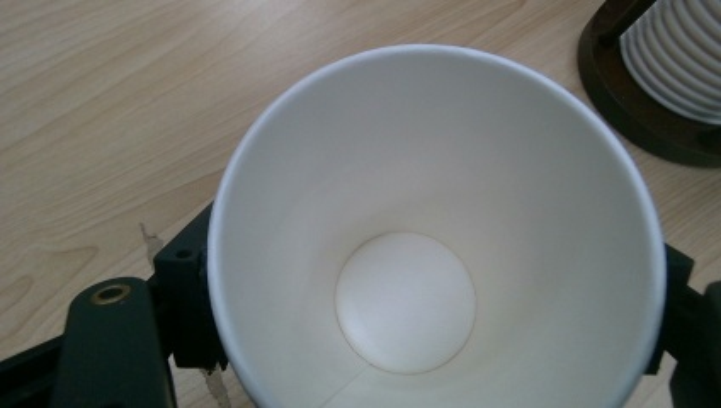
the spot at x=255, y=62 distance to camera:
184mm.
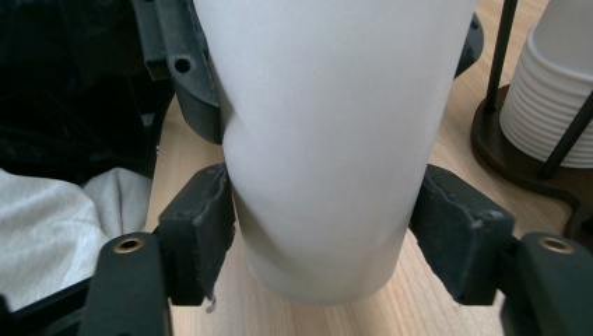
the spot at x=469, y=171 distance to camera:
214mm.
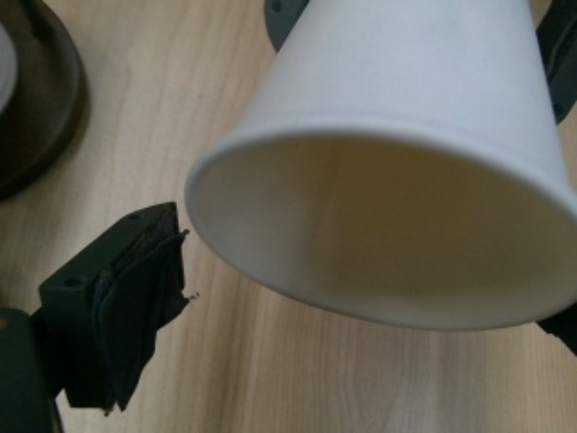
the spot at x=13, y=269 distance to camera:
155mm.
